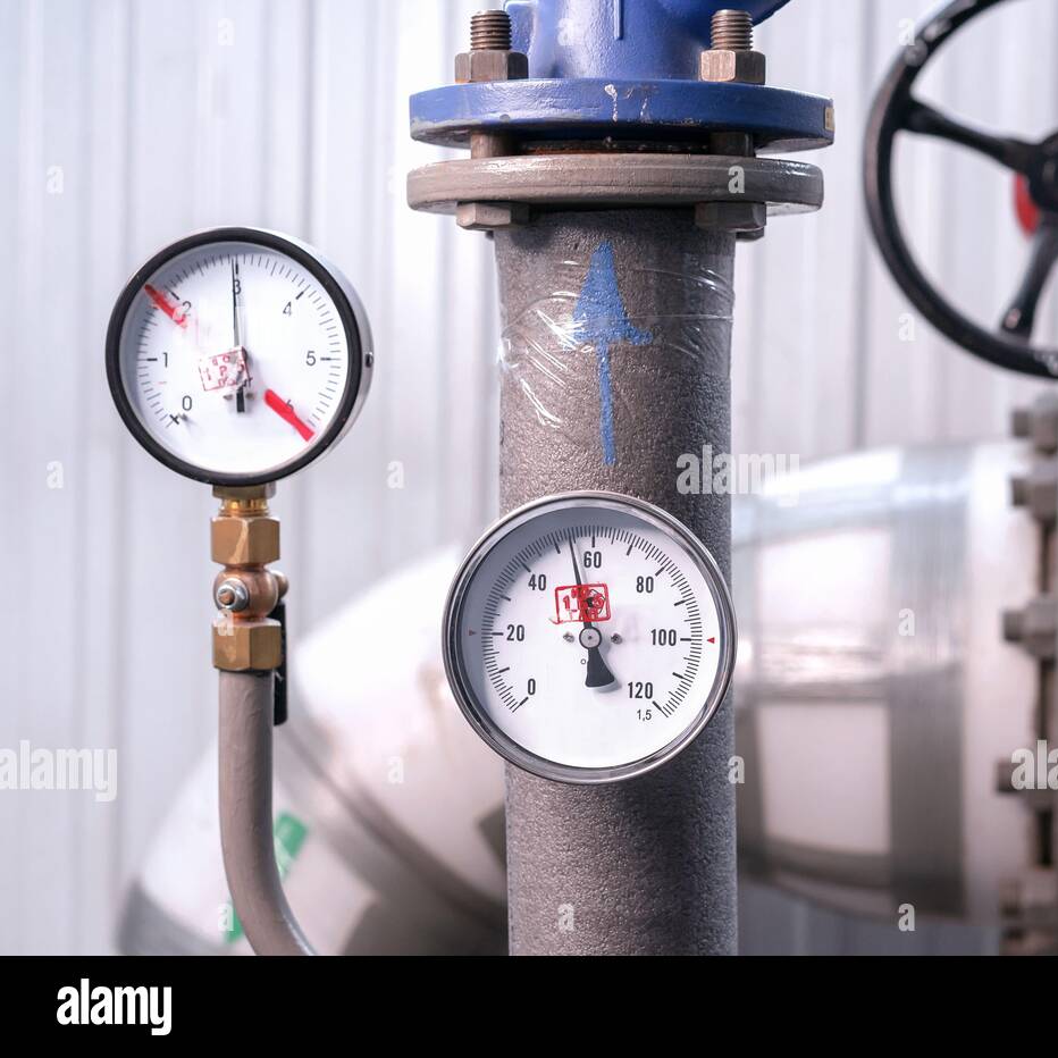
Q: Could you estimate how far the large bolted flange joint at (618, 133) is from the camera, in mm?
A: 841 millimetres
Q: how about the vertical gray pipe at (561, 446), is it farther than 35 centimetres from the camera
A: yes
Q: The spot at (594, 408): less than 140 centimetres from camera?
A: yes
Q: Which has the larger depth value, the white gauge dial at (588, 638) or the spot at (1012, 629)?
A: the spot at (1012, 629)
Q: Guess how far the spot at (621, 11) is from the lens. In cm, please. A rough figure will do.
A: 86 centimetres
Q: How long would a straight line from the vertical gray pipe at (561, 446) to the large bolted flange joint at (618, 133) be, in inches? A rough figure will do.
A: 5 inches
